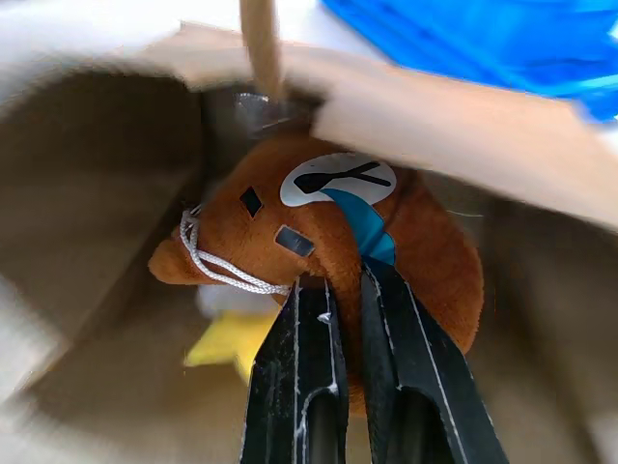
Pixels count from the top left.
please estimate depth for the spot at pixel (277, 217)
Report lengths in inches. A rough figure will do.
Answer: 4
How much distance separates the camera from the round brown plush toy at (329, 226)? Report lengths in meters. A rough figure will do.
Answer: 0.10
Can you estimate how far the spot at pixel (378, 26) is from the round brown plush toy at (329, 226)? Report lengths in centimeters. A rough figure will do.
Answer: 42
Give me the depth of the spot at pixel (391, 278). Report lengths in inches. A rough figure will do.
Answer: 3
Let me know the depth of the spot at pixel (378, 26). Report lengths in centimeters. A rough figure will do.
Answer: 43
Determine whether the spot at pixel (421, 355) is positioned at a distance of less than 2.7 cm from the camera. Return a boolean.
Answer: false
